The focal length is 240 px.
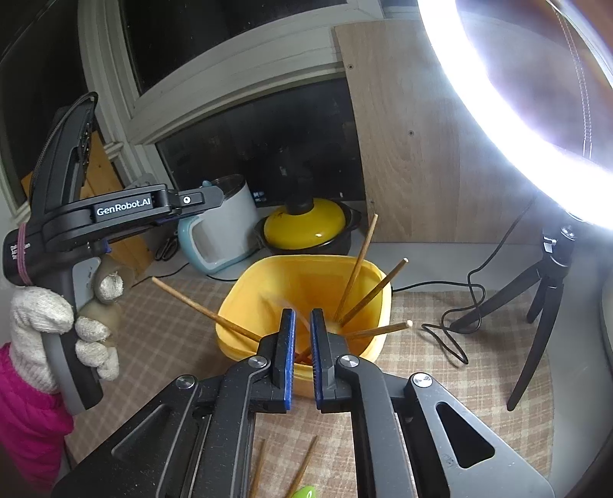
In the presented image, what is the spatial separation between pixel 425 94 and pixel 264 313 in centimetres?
38.3

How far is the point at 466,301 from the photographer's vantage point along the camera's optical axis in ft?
0.927

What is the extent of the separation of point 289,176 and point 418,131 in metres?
0.326

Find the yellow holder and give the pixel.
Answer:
(306, 302)

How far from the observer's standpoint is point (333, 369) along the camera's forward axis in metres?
0.073

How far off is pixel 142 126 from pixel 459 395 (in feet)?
2.793

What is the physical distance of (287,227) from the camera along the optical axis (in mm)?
377

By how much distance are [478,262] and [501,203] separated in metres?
0.118

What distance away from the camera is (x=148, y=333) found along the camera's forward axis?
0.384m

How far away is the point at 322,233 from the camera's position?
36.3 centimetres

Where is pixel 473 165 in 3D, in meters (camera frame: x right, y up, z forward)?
(0.281, 0.147, 0.293)

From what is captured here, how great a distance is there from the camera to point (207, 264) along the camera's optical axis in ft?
1.465

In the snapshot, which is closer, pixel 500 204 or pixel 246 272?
pixel 246 272

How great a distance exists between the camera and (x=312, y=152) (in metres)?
0.491

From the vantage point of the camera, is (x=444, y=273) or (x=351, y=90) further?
(x=444, y=273)

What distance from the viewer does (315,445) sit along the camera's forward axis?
19.7cm

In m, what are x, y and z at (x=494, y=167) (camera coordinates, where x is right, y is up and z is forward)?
(0.321, 0.145, 0.277)

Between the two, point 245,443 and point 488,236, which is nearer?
point 245,443
